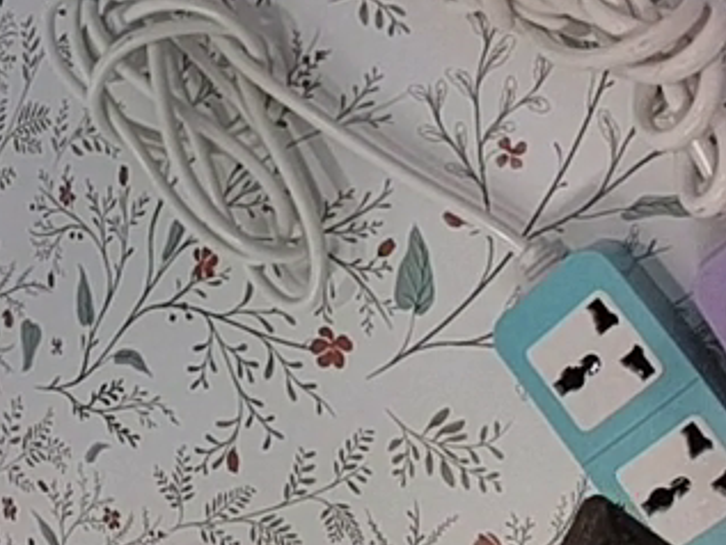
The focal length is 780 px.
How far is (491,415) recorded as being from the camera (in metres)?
0.292

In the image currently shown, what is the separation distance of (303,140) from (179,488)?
18.5 cm

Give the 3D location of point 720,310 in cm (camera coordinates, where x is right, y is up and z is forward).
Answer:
(10.7, -1.4, 21.9)

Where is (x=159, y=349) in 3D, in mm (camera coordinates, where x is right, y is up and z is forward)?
(-99, -39, 376)

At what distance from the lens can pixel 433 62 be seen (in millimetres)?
290

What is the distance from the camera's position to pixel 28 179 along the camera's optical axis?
1.374ft

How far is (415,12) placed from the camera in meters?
0.291

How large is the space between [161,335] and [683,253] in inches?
9.55

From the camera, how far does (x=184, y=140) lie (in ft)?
1.070

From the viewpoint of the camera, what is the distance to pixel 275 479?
0.345m

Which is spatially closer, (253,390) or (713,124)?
(713,124)

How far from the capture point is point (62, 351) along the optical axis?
1.361ft

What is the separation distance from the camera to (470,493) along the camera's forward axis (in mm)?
298

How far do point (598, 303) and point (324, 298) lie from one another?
12.4 centimetres

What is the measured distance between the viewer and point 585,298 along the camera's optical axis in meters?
0.240

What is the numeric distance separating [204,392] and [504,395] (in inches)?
5.79

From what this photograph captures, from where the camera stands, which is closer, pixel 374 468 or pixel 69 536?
pixel 374 468

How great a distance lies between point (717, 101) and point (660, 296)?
0.068 meters

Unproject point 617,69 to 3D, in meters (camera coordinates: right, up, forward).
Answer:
(0.079, 0.059, 0.226)

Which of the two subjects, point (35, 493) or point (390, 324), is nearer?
point (390, 324)

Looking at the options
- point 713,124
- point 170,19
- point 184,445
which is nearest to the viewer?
point 713,124

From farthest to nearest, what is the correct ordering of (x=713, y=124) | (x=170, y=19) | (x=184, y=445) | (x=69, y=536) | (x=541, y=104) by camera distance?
(x=69, y=536), (x=184, y=445), (x=170, y=19), (x=541, y=104), (x=713, y=124)

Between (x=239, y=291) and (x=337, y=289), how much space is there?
0.052m
